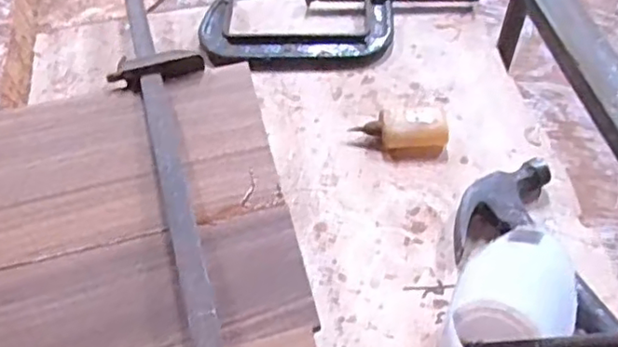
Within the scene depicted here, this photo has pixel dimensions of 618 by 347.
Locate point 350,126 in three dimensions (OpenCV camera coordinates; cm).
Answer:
(4.7, -5.3, 71.3)

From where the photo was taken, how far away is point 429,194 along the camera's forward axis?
0.660 m

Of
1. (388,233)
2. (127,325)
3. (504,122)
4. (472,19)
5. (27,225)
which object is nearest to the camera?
(127,325)

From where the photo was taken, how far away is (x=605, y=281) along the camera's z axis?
1.984 ft

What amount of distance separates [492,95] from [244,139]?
30.0 centimetres

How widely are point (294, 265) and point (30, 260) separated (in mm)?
227

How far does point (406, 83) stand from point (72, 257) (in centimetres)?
41.4

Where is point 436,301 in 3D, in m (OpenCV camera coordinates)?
(0.117, 0.118, 0.595)

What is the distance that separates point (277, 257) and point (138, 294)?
0.387 feet

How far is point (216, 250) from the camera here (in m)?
0.545

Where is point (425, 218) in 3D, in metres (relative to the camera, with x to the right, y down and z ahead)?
(0.117, 0.045, 0.645)

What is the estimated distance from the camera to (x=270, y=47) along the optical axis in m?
0.776

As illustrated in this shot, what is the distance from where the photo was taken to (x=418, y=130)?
676 millimetres

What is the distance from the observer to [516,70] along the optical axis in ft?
5.677

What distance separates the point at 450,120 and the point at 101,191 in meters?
0.378

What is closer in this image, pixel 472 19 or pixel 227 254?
pixel 227 254

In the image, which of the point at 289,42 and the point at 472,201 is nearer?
the point at 472,201

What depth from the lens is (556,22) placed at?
818 mm

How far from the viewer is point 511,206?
0.619 meters

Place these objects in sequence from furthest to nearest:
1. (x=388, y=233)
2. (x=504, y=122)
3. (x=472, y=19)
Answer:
(x=472, y=19)
(x=504, y=122)
(x=388, y=233)

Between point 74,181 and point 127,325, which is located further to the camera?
point 74,181

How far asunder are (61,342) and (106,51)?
1.349ft

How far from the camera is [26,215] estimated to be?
22.65 inches
